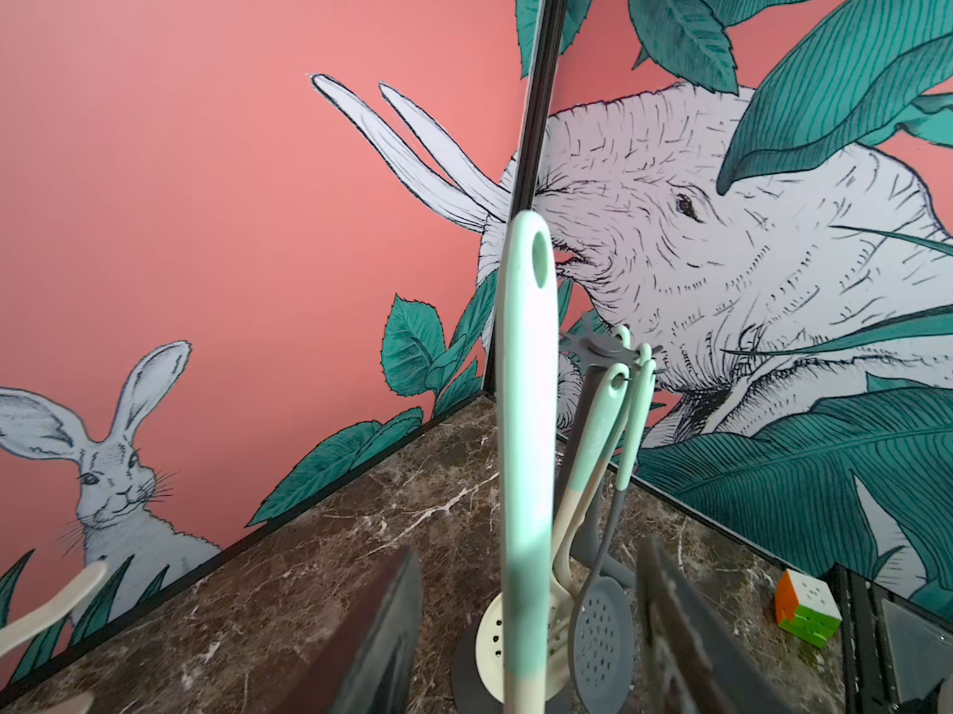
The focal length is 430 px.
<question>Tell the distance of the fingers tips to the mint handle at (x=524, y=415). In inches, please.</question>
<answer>Approximately 2.0 inches.</answer>
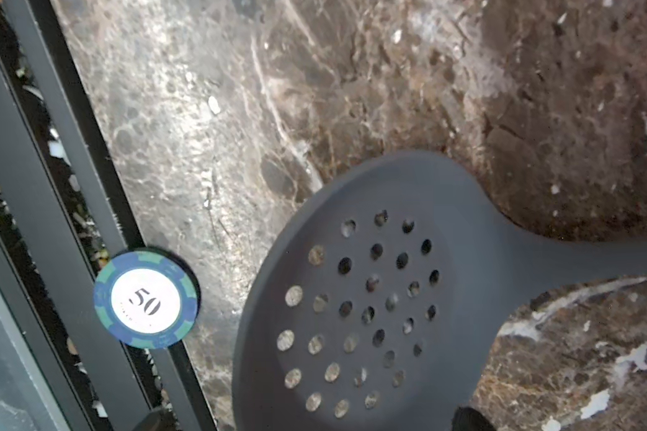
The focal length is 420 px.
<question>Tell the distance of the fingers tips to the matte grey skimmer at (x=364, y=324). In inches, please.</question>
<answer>Approximately 1.8 inches.</answer>
